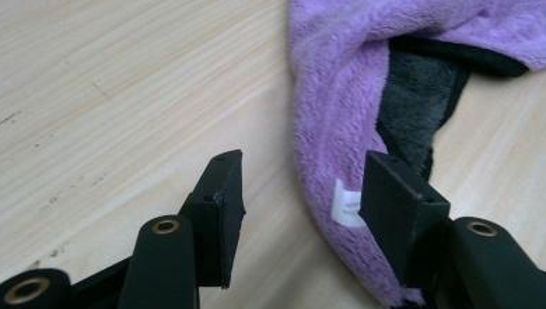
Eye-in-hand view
camera distance: the small white label at pixel (345, 203) less than the point at (242, 38)?
Answer: Yes
camera distance: the point at (541, 13) less than the point at (507, 192)?
Answer: No
camera distance: the point at (53, 119) less than the point at (542, 252)?
Answer: No
